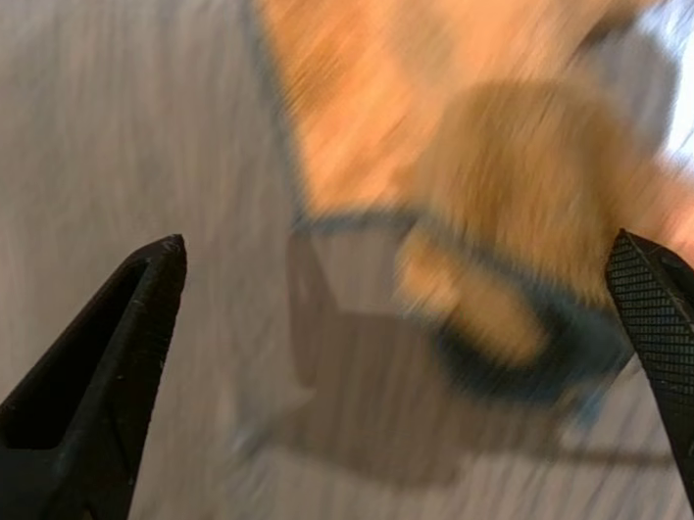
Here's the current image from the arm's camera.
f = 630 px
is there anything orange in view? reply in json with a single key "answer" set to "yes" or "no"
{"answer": "yes"}
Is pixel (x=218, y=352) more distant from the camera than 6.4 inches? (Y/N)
Y
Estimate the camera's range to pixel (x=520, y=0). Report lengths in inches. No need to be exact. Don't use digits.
seven inches
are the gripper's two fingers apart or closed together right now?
the two fingers are wide apart.
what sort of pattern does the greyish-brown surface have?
it has a streaky wood-grain pattern.
